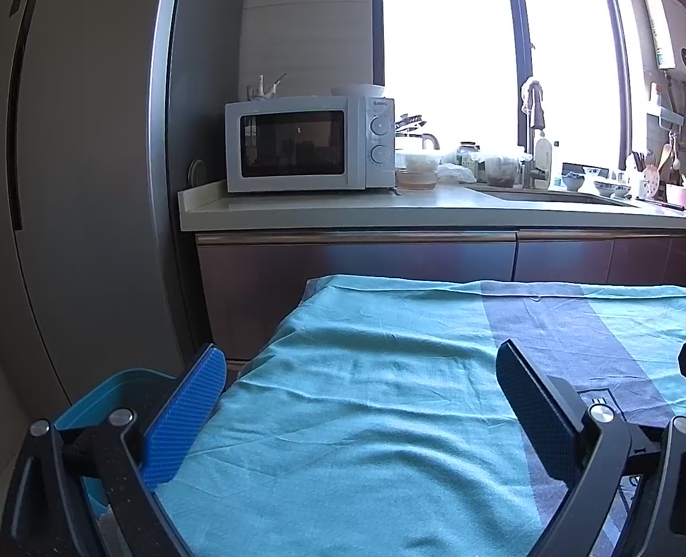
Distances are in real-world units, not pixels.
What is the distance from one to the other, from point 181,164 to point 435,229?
1.938ft

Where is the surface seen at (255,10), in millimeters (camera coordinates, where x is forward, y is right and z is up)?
(951, -352, 999)

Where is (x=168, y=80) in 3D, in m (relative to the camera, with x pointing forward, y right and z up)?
(0.557, -0.380, 0.407)

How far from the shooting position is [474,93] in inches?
47.15

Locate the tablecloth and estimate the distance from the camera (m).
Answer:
(368, 389), 0.286 m

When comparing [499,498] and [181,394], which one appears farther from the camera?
[499,498]

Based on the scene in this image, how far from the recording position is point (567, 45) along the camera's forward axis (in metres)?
1.09

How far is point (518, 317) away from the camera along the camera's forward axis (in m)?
0.39

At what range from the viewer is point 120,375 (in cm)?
35.4

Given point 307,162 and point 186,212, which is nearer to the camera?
point 186,212

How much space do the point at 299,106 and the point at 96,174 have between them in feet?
1.72

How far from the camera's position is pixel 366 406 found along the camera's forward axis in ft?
0.87

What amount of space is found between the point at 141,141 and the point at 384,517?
2.232ft

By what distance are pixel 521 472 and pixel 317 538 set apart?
14.0 centimetres

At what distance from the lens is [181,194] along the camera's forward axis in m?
0.65

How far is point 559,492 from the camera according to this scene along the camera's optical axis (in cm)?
15.7

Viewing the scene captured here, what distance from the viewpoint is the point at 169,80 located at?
560 millimetres

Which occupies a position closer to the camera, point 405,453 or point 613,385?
point 405,453
